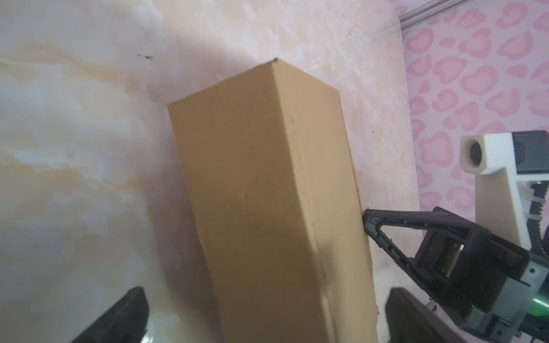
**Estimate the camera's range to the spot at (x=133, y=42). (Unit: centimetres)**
13.5 cm or so.

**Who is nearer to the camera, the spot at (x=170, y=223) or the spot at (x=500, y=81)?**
It's the spot at (x=170, y=223).

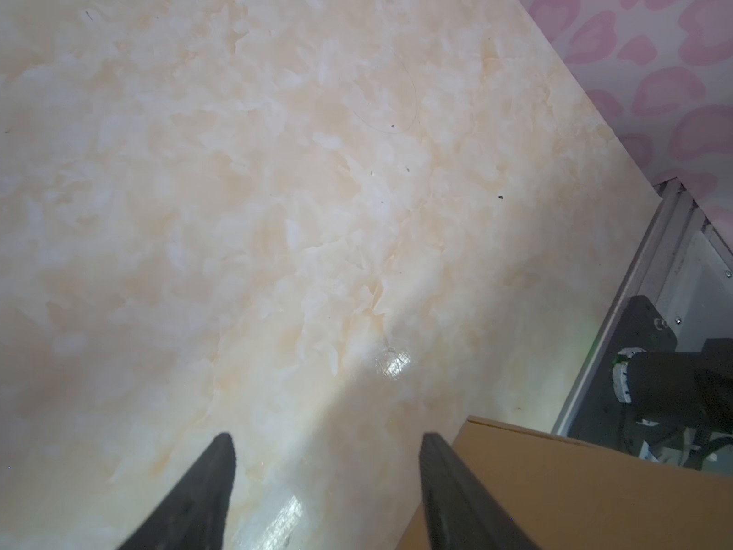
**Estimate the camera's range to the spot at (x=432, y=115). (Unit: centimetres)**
32.8 cm or so.

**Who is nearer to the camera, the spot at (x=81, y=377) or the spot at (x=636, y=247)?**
It's the spot at (x=81, y=377).

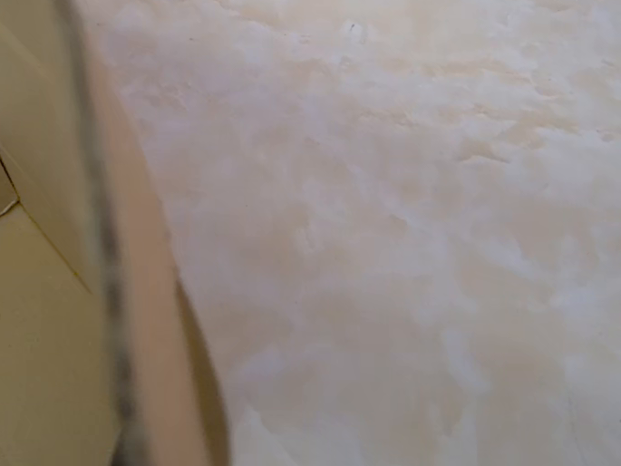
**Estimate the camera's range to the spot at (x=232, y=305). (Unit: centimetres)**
29.4 cm or so.

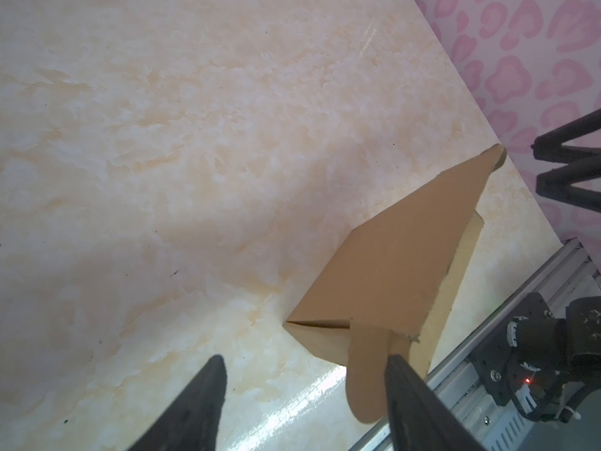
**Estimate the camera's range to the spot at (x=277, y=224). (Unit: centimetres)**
31.9 cm or so.

